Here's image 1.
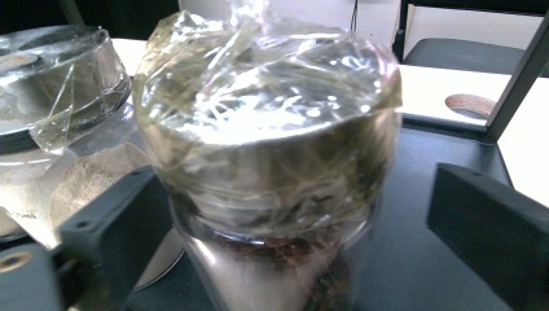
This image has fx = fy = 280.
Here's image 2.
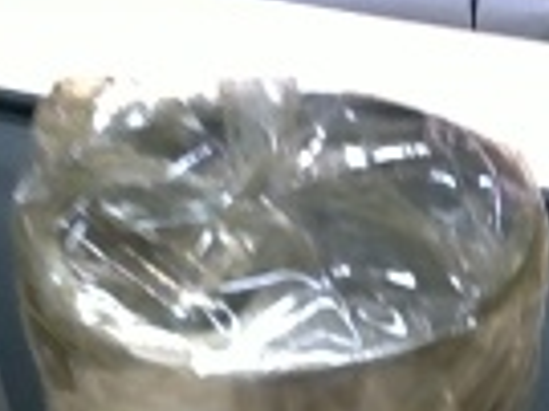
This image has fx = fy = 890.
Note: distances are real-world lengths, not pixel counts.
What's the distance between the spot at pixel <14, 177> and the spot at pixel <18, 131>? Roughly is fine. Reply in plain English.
The spot at pixel <14, 177> and the spot at pixel <18, 131> sit about 0.04 m from each other.
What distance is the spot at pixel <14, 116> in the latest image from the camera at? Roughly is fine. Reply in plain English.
The camera sees the spot at pixel <14, 116> in the latest image at a depth of 0.37 m.
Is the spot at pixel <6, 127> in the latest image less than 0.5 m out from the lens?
yes
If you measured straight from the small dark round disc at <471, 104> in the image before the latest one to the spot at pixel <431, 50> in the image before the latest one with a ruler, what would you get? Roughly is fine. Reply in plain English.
The distance separating the small dark round disc at <471, 104> in the image before the latest one and the spot at pixel <431, 50> in the image before the latest one is roughly 0.78 m.
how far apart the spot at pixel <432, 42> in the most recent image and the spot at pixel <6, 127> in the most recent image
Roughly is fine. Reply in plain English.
A string stretched from the spot at pixel <432, 42> in the most recent image to the spot at pixel <6, 127> in the most recent image would measure 0.22 m.
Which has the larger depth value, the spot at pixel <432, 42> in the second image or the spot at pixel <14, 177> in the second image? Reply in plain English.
When the spot at pixel <432, 42> in the second image and the spot at pixel <14, 177> in the second image are compared by camera distance, the farther is the spot at pixel <432, 42> in the second image.
